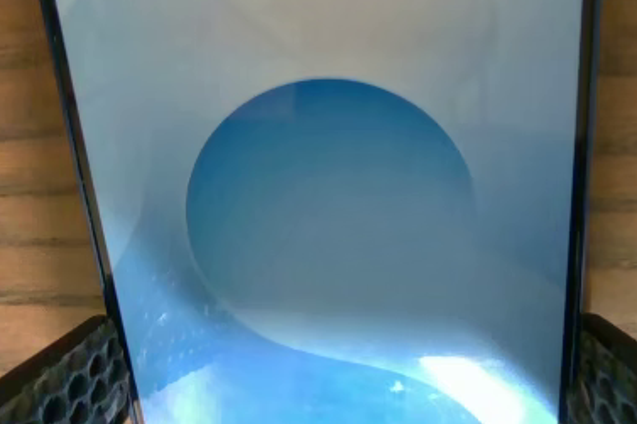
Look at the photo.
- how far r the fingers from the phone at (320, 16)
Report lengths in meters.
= 0.057
